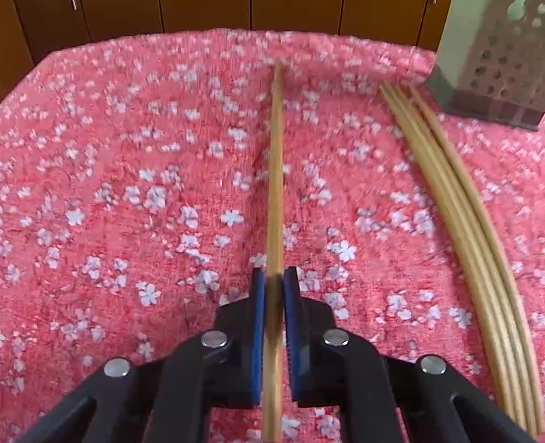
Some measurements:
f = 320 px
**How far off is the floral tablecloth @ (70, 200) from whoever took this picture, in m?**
I'd estimate 0.157 m.

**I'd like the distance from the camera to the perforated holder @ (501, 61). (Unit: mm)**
Depth: 172 mm.

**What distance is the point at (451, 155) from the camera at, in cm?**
The depth is 18.4 cm.

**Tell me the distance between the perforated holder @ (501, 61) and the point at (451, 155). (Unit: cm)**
Close to 9.7 cm.

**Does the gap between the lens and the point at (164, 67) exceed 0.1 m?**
Yes

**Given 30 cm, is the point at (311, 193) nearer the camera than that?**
Yes

